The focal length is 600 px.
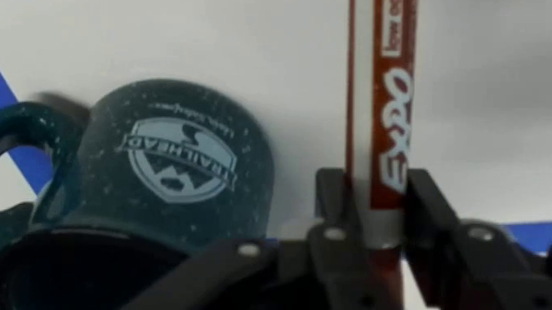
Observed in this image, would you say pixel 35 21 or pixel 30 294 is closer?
pixel 30 294

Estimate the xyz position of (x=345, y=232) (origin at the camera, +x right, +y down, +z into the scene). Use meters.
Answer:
(0.015, 0.017, 0.130)

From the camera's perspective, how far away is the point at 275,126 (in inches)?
10.89

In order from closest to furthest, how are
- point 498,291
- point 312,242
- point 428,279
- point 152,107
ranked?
point 498,291 < point 312,242 < point 428,279 < point 152,107

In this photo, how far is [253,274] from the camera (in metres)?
0.115

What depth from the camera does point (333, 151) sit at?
28.3cm

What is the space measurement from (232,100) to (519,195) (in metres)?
0.144

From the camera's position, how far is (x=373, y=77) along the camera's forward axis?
14.9cm

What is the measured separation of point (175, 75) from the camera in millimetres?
264

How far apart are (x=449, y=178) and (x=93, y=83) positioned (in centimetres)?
17.2

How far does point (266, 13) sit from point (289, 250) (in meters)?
0.131

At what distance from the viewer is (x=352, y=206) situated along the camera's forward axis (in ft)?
0.471

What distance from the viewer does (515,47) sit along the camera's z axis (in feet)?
0.773

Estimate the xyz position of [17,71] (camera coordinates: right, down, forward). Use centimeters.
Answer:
(-11.9, -3.9, 27.3)

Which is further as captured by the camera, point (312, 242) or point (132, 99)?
point (132, 99)

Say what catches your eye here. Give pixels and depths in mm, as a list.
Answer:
- mug (176, 165): 221 mm
- reddish-brown marker (395, 50): 147 mm

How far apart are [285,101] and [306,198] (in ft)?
0.207

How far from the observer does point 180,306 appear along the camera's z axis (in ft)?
0.338
